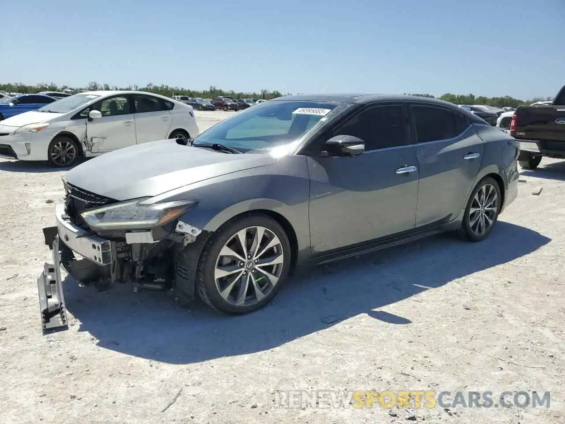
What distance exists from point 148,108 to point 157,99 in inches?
14.7

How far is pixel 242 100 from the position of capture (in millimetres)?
61812

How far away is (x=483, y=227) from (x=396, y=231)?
1.63m

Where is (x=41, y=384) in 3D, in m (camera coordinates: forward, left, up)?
(2.87, 1.39, -0.99)

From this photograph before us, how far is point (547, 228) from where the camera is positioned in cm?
644

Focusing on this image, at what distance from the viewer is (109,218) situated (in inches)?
132

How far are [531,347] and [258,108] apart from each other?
10.6 ft

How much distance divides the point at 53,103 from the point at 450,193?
885cm

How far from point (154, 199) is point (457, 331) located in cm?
237

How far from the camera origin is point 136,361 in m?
3.13

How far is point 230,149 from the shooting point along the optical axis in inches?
169

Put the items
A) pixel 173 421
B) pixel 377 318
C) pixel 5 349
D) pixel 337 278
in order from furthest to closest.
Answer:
pixel 337 278 > pixel 377 318 > pixel 5 349 > pixel 173 421

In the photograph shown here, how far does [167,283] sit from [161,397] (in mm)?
1003

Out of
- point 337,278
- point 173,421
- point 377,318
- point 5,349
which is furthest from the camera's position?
point 337,278

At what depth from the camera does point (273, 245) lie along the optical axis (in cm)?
381

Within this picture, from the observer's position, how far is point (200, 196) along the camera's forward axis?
135 inches

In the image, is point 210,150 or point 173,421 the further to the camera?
point 210,150

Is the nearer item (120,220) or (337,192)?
(120,220)

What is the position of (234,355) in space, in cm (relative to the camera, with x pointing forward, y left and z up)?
(324, 31, -93)

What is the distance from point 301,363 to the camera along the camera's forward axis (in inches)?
125

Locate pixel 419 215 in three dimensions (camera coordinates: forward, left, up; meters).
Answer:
(4.88, -1.34, -0.03)

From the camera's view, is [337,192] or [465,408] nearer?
[465,408]

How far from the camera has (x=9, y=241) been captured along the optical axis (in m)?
5.29
